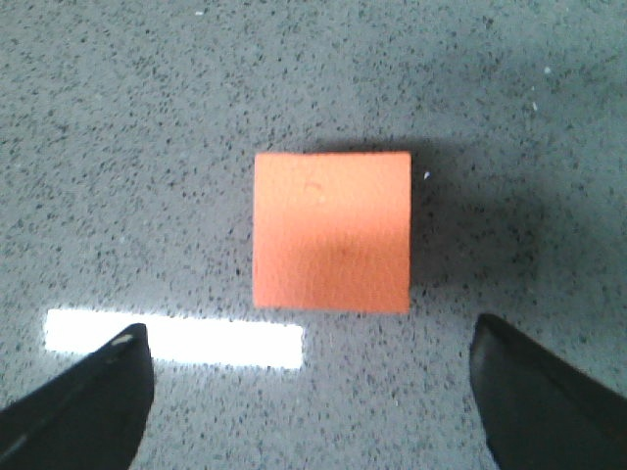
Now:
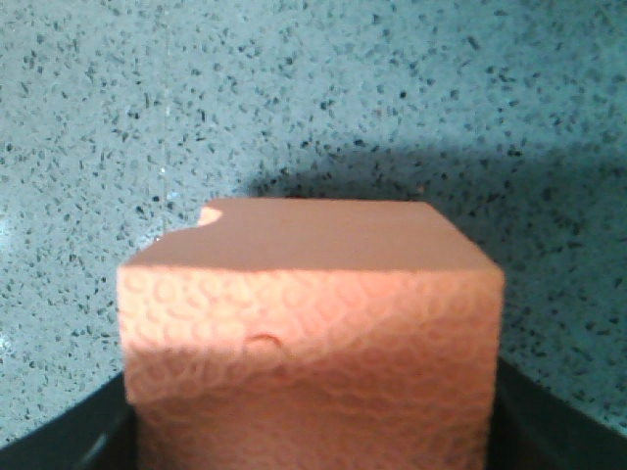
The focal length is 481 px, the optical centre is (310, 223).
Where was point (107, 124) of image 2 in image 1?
out of view
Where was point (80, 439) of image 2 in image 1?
on the gripper
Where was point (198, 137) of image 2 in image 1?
out of view
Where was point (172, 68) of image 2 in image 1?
out of view
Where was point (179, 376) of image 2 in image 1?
moved
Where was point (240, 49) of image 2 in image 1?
out of view
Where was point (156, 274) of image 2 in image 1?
moved
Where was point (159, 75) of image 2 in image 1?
out of view
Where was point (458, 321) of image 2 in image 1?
moved
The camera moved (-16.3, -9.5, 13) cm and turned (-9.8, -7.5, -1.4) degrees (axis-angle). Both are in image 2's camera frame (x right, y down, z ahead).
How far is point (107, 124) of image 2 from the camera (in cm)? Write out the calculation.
In image 1: out of view, so can't triangulate
Depth ≈ 15.1 cm
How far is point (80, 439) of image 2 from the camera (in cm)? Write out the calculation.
In image 1: it moves with the camera, so can't triangulate
Depth ≈ 6.6 cm
